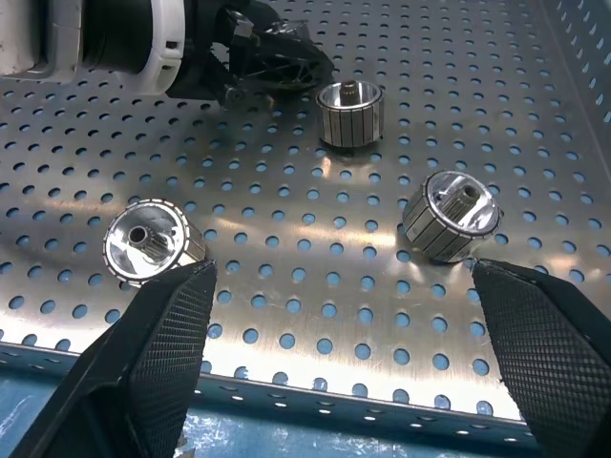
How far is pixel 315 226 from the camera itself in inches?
7.65

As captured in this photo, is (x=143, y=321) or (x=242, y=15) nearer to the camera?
(x=143, y=321)

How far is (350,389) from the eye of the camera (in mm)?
150

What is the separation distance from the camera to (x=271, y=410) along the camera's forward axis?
16.4cm

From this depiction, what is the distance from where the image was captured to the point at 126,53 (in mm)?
165

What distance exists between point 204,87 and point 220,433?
0.573 ft

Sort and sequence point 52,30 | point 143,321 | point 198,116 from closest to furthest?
1. point 143,321
2. point 52,30
3. point 198,116

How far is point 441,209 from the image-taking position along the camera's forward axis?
0.17m

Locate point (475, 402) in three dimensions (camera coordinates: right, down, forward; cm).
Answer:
(6.8, 6.8, 14.6)

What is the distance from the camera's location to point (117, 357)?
6.2cm

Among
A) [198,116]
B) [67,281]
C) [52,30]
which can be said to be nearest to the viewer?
[52,30]

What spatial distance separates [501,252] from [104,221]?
20.5cm

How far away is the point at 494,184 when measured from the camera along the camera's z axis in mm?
211

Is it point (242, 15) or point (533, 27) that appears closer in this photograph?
point (242, 15)

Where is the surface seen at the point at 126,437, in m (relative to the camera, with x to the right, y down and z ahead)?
(-0.028, 0.034, 0.060)

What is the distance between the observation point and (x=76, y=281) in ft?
0.59

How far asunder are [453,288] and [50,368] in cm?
19.0

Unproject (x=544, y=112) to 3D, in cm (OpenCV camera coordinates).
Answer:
(16.0, -7.7, 24.6)

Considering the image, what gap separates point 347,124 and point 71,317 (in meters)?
0.17

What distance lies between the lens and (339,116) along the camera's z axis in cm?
20.4

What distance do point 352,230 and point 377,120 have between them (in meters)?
0.07

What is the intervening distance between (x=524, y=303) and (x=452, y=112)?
0.19 m

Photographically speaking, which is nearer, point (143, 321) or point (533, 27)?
point (143, 321)
